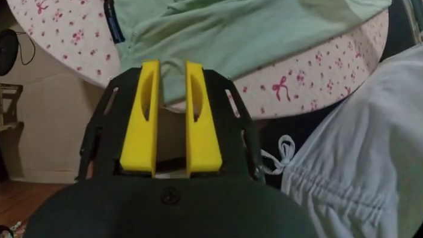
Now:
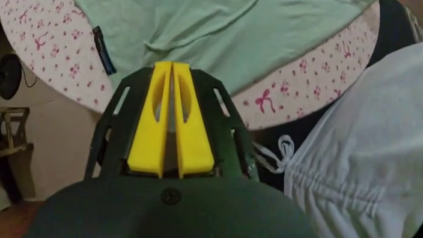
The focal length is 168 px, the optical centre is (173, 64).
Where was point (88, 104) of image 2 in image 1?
[90, 74]
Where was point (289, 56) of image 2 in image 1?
[306, 45]
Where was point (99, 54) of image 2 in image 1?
[107, 20]
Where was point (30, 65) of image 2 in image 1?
[29, 30]
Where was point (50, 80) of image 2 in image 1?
[49, 47]
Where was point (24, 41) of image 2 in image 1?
[25, 5]
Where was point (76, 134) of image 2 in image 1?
[69, 116]
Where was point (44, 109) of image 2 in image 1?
[38, 87]
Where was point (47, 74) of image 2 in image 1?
[46, 39]
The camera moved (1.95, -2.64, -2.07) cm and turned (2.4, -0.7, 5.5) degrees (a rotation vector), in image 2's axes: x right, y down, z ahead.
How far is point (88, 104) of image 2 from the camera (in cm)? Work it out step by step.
Same point in image 1: (90, 74)
Lens distortion: too large to triangulate
Estimated depth ≈ 22.7 cm
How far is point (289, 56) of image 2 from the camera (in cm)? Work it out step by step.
Same point in image 1: (306, 45)
Lens distortion: too large to triangulate
Estimated depth ≈ 23.0 cm
